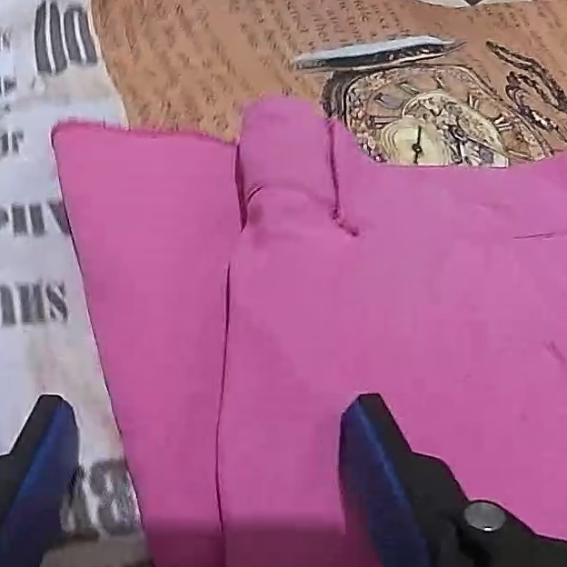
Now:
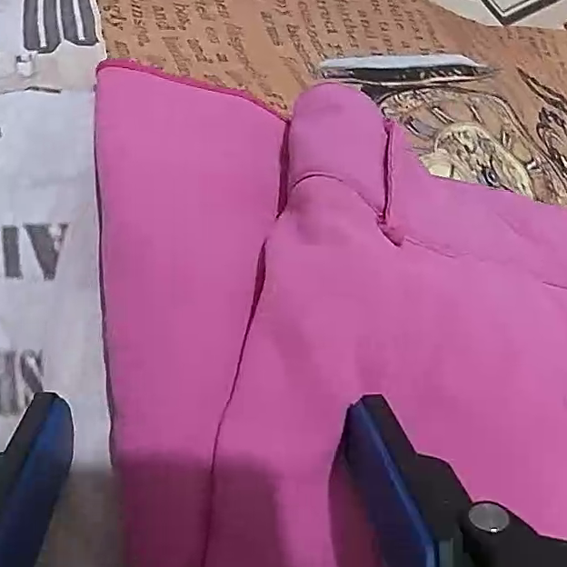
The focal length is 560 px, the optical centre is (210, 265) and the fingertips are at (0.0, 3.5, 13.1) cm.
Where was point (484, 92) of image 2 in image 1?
[450, 64]
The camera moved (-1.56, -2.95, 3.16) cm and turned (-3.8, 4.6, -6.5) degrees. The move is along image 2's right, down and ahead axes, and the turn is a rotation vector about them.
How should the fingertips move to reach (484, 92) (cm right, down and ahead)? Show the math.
Same point in image 1: (450, 64)
Lens distortion: large, but it mostly cancels out here
Corrected for the turn = (450, 64) rotated by (3.8, -4.6, 6.5) degrees = (426, 54)
Parallax in x = 426 - 484 = -58 px
Pixels from centre = 426 - 210 = 216 px
Depth = (focal length * move right - pixels from centre * move ahead) / parallax = (560 * (-1.56) - 216 * 3.16) / (-58) = (-873.6 - 682.56) / (-58) = -1556.16 / (-58) = 26.8 cm
Right of the camera: about 14.9 cm
Down from the camera: about -9.5 cm
From the fingertips = (right, down, depth) - fingertips = (14.9, -9.5, 26.8) - (0.0, 3.5, 13.1) = (14.9, -13.0, 13.7) cm
Would the fingertips close on that exact spot? no
